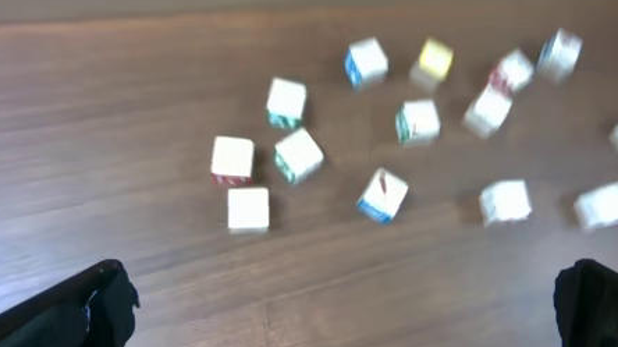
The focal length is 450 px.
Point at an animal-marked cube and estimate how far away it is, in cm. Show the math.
Position in the image: (386, 190)
Opposite edges: (371, 216), (395, 175)
Span in the image = sqrt((395 - 371)^2 + (216 - 175)^2) = 48 px
Actual span: about 4.0 cm
Depth = focal length * actual span / span in the image = 450 * 4.0 / 48 = 37.5 cm
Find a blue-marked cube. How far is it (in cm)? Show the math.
Position in the image: (365, 59)
Opposite edges: (358, 41), (372, 82)
Span in the image = sqrt((372 - 358)^2 + (82 - 41)^2) = 43 px
Actual span: about 4.1 cm
Depth = focal length * actual span / span in the image = 450 * 4.1 / 43 = 42.9 cm
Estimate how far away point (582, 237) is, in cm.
42.6
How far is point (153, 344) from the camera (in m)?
0.322
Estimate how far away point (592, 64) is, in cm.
51.4
